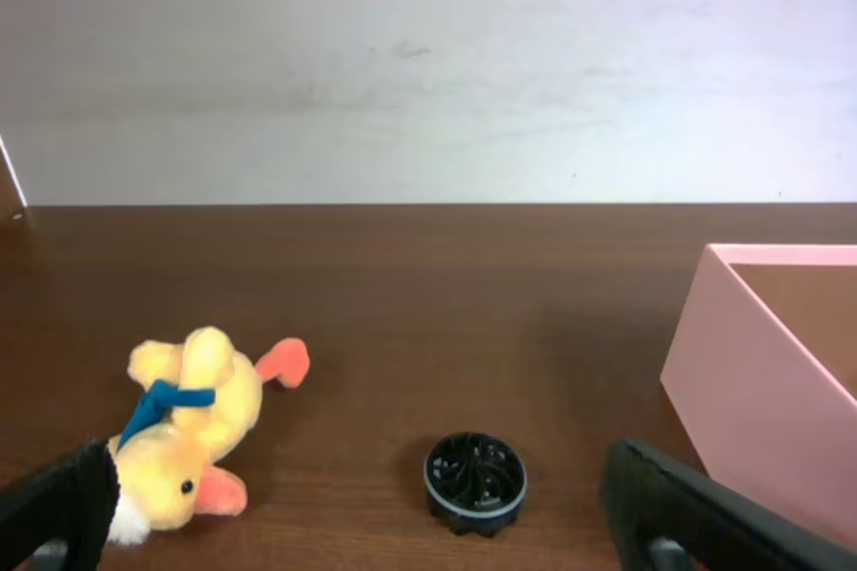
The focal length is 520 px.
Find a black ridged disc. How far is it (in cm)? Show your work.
Location: (476, 479)
Edges: (424, 483), (526, 483)
Size in the image = 526 - 424 = 102 px
Real size: about 5.1 cm
Distance = focal length * real size / size in the image = 520 * 5.1 / 102 = 26.0 cm
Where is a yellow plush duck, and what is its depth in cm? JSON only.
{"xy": [184, 429], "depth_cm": 26.8}
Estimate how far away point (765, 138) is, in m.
0.54
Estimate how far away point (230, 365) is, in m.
0.29
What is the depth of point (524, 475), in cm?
26.4
